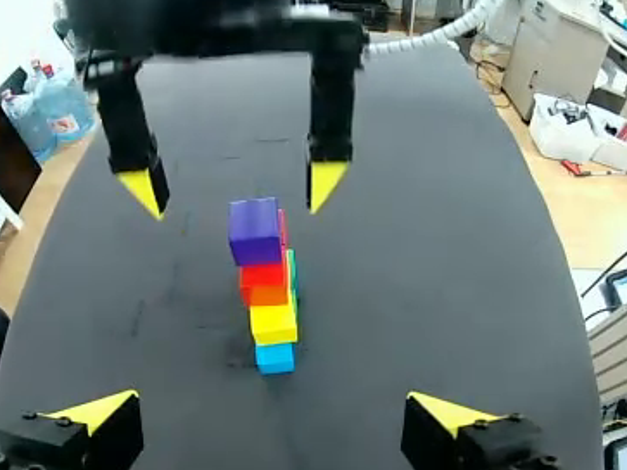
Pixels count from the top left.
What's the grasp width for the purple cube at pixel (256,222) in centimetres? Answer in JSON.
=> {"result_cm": 3.1}
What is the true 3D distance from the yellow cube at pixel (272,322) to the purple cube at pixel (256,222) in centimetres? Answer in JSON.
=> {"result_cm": 7.3}
